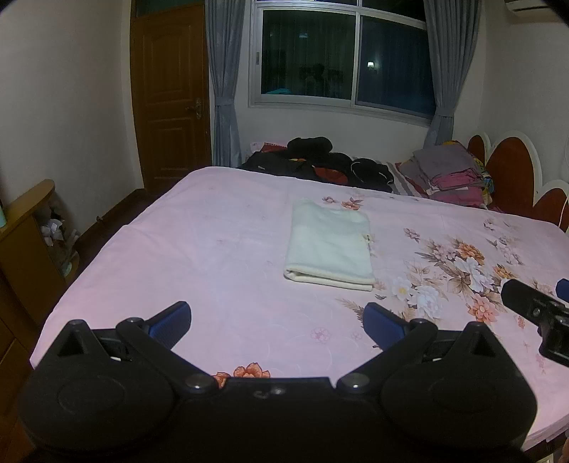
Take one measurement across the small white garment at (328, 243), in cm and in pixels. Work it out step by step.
Physical size ≈ 18.6 cm
Edge pixels: (290, 238), (369, 250)
Size in the image = √((369 - 290)² + (250 - 238)²) = 80 px
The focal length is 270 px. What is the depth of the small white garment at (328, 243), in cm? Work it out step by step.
Distance from the camera = focal length × physical size / size in the image = 270 × 18.6 / 80 = 62.8 cm
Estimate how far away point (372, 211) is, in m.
0.760
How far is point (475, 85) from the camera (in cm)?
157.0
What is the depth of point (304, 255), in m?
0.557
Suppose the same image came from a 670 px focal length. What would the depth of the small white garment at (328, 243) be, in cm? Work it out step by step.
Distance from the camera = focal length × physical size / size in the image = 670 × 18.6 / 80 = 155.8 cm
